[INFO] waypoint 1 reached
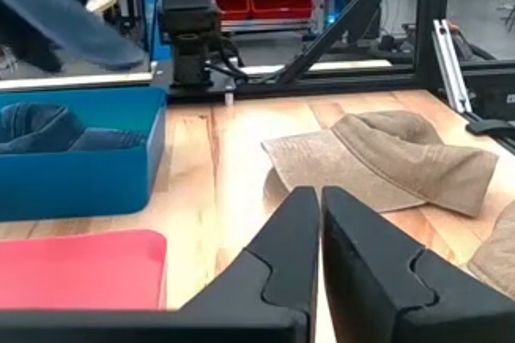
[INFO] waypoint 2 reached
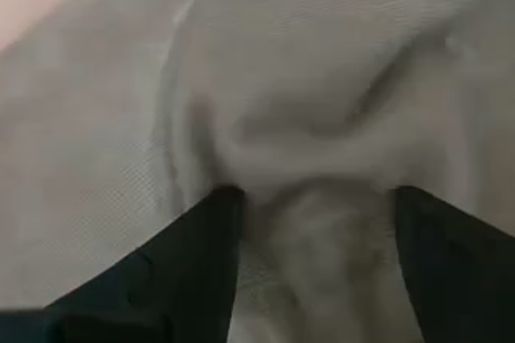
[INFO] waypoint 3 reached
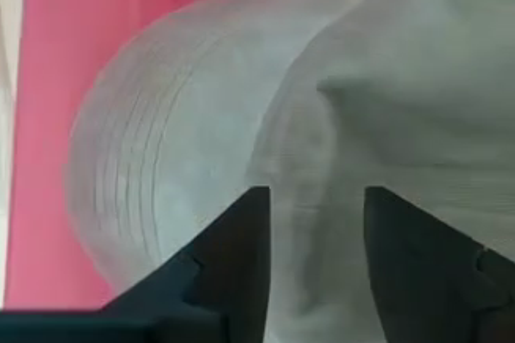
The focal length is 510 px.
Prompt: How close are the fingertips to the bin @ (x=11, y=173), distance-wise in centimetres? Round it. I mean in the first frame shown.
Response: 42 centimetres away.

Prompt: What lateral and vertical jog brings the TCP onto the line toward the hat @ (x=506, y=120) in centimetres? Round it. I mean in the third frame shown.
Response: Slide 4 centimetres right and 2 centimetres up.

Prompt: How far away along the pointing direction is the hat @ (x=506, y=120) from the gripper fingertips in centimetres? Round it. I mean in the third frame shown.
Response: Roughly 1 centimetre ahead of the tips.

